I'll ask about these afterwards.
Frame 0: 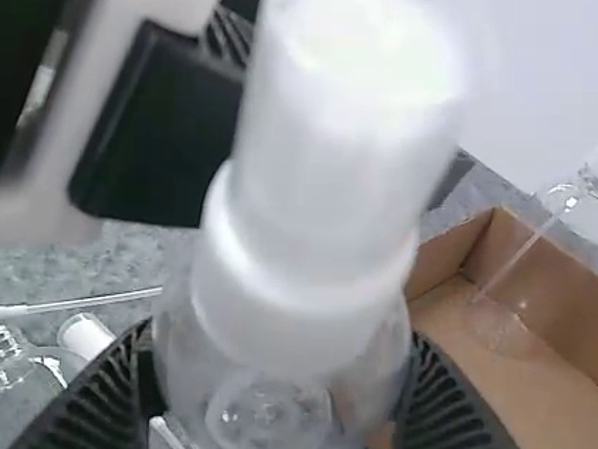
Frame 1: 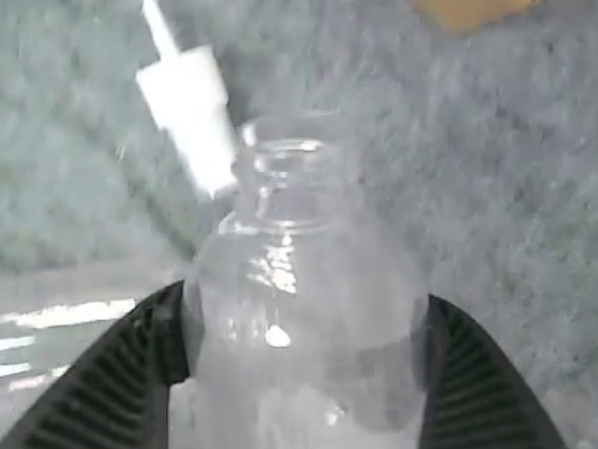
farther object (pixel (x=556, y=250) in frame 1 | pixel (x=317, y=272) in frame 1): pixel (x=556, y=250) in frame 1
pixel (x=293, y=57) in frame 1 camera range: 20.3 cm
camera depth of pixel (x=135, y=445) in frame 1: 9.3 cm
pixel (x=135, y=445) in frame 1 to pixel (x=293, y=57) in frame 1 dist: 14.1 cm
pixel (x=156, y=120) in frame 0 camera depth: 7.4 cm
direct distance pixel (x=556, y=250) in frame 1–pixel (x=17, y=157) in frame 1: 17.7 cm
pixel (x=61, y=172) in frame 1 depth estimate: 19.8 cm
